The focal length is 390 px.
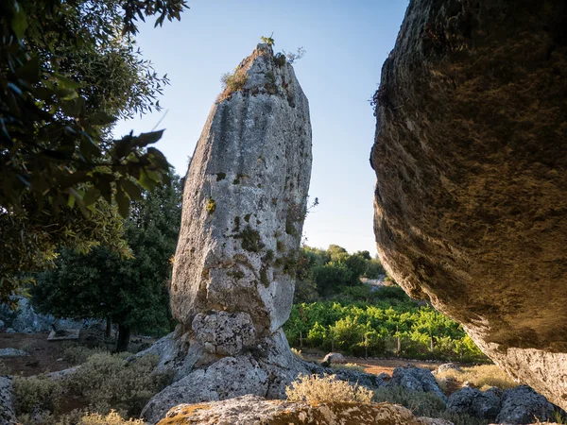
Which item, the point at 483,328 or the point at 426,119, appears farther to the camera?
the point at 483,328

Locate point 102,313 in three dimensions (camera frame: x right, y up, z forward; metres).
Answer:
(-7.22, -4.02, 15.76)

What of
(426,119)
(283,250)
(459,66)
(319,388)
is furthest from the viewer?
(283,250)

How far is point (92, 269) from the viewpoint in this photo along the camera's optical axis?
1485 cm

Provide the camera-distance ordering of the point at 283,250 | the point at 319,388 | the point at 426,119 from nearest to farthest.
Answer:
1. the point at 426,119
2. the point at 319,388
3. the point at 283,250

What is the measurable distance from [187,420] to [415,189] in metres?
2.70

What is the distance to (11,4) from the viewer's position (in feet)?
4.13

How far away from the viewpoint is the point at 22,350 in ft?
53.4

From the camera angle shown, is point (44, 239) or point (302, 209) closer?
point (44, 239)

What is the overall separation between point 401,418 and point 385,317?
21834 mm

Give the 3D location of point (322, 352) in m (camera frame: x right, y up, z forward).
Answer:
(2.05, -7.33, 20.61)

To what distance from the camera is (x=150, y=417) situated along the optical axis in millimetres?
6719

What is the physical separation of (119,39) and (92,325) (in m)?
22.4

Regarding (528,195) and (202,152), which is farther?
(202,152)

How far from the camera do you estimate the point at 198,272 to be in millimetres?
9961

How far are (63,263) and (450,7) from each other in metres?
16.5

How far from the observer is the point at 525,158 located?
2.47 meters

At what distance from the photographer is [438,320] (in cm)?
2228

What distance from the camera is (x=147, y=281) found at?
15602 millimetres

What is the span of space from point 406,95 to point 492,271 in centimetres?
180

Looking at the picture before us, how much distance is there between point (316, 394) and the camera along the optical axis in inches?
169

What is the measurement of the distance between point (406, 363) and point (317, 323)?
16.3 feet

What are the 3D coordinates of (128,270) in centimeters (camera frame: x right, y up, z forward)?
(-585, -220, 1495)
